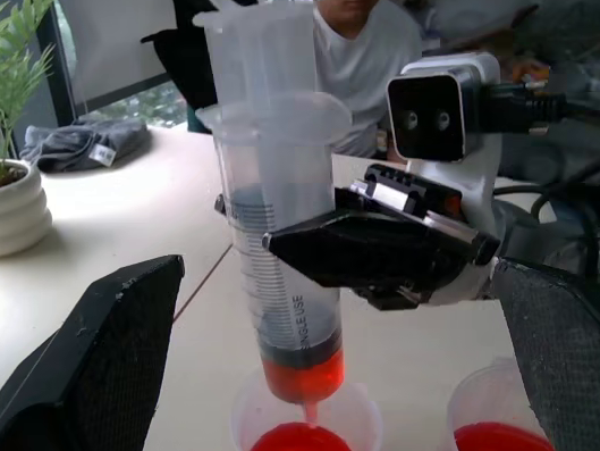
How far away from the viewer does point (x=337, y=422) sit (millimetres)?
254 millimetres.
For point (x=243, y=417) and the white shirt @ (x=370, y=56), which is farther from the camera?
The white shirt @ (x=370, y=56).
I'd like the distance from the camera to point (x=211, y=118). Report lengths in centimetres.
15.5 centimetres.
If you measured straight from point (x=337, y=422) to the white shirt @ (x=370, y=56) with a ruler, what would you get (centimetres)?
92.3 centimetres.
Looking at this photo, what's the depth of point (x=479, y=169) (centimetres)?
20.9 centimetres.
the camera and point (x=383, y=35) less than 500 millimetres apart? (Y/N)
N.
